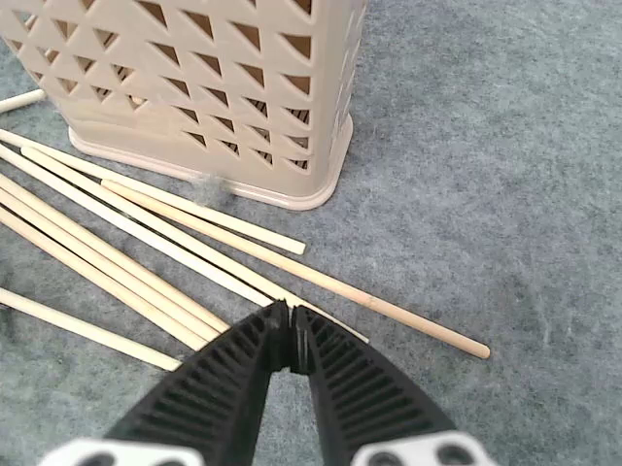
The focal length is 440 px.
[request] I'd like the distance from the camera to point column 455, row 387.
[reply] ~0.178 metres
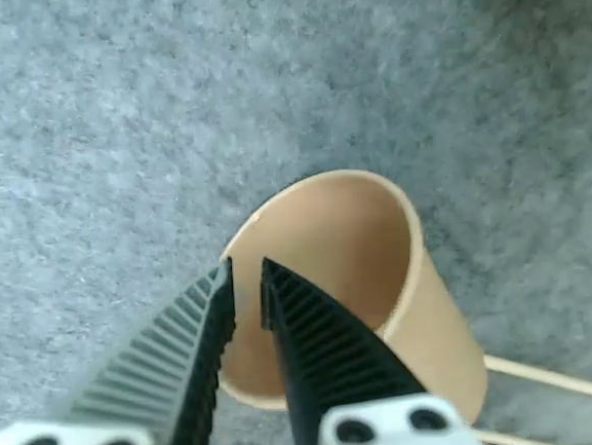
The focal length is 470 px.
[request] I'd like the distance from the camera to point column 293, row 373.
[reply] ~0.092 metres
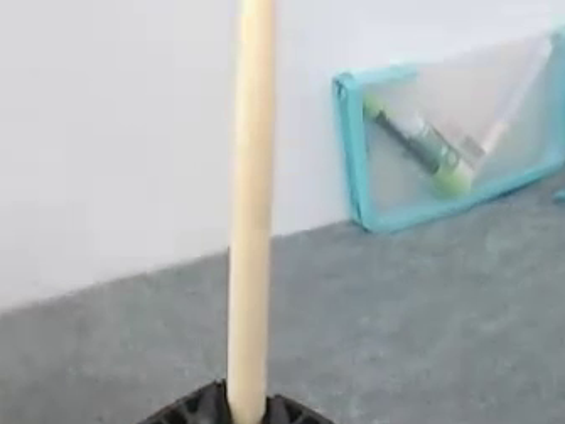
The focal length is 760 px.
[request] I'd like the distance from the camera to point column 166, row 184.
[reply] ~0.538 metres
